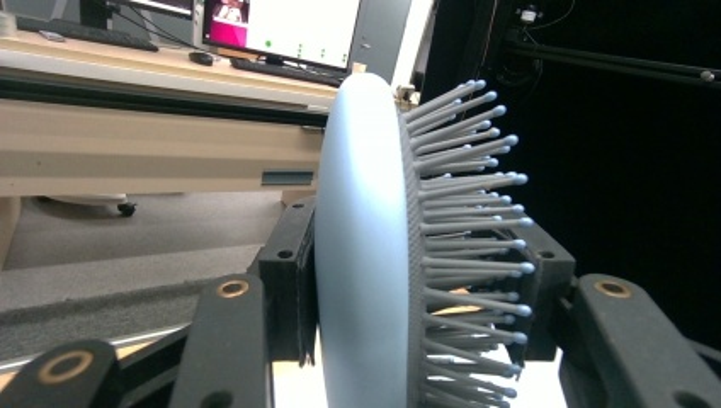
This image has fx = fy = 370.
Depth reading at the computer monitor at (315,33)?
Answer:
153.8 centimeters
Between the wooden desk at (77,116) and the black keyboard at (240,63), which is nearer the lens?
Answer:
The wooden desk
